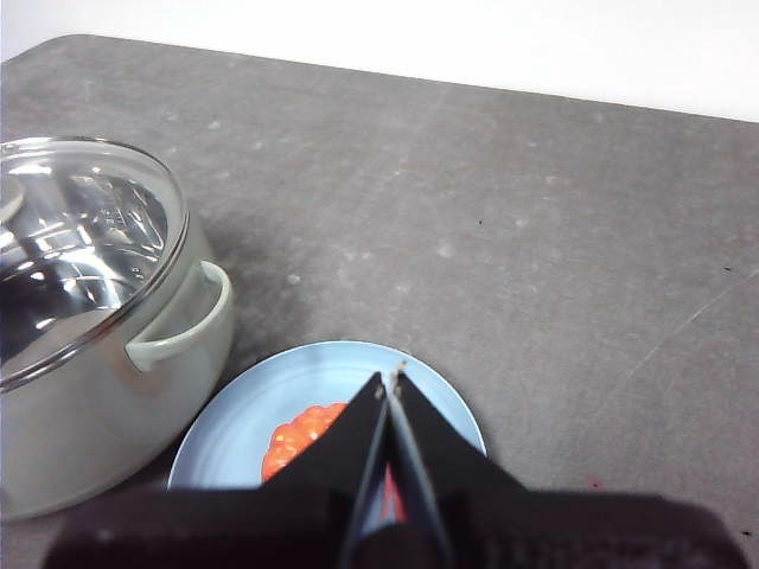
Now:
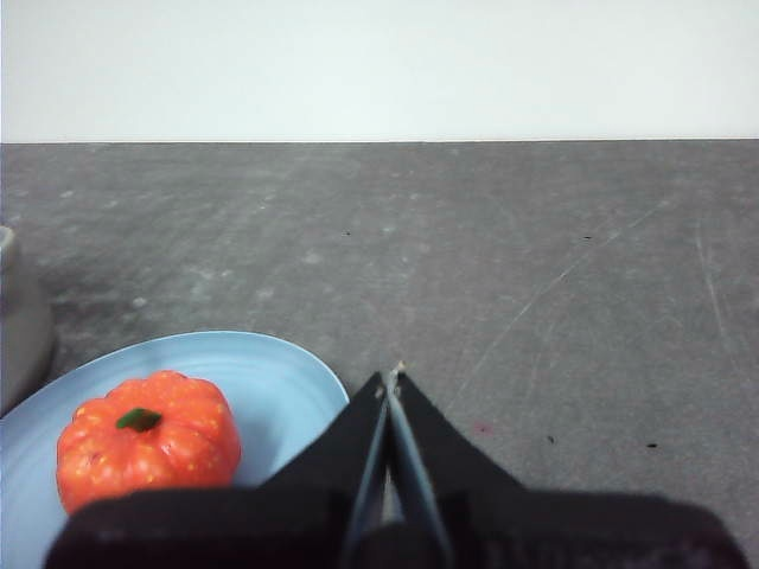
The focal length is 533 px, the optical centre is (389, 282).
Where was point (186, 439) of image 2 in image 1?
hidden
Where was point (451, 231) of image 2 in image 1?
[585, 236]
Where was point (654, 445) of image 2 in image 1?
[748, 533]
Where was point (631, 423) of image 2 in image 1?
[731, 505]
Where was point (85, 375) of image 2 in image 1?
[264, 368]
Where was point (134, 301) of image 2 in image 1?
[289, 277]
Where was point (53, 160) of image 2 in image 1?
[195, 74]
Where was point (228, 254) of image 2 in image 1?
[367, 231]
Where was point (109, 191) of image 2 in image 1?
[252, 128]
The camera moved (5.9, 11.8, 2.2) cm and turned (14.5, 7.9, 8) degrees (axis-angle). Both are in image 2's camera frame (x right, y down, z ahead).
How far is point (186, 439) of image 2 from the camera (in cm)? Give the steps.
In image 1: hidden, so can't triangulate
Depth ≈ 23.9 cm
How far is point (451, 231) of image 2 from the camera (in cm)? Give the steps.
In image 1: (585, 236)
Lens distortion: small
Corrected for the turn = (585, 236) rotated by (-14.5, -7.9, -8) degrees = (507, 350)
Disparity in y = 350 - 231 = 119 px
Pixels from centre = 350 - 282 = 68 px
Depth = (focal length · move down - pixels from centre · move ahead) / disparity = (533 · 11.8 - 68 · 2.2) / 119 = (6289.4 - 149.6) / 119 = 6139.8 / 119 = 51.6 cm
